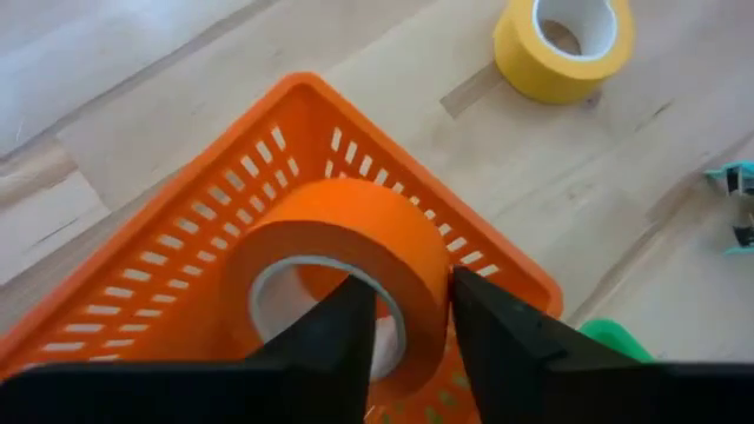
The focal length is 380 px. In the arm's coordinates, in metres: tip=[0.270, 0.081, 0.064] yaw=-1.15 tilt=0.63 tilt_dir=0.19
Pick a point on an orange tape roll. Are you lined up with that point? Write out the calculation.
Orange tape roll: pixel (354, 224)
Spot straight below the gripper: (415, 283)
Offset right in the picture: about -0.019 m
Offset up in the picture: about 0.011 m
Picture right, in the arm's axes = (cos(yaw), sin(yaw)) = (cos(-1.15), sin(-1.15)) = (0.408, -0.913)
Picture up, in the arm's axes = (-sin(yaw), cos(yaw)) = (0.913, 0.408)
Move = offset right * picture right + offset up * picture up = -0.019 * (0.408, -0.913) + 0.011 * (0.913, 0.408) = (0.002, 0.022) m
Target = tip + move = (0.270, 0.081) + (0.002, 0.022) = (0.272, 0.103) m
Distance to move = sqrt(0.002^2 + 0.022^2) = 0.022 m
Lined up (within 0.02 m)? 0.022 >= 0.02, so no
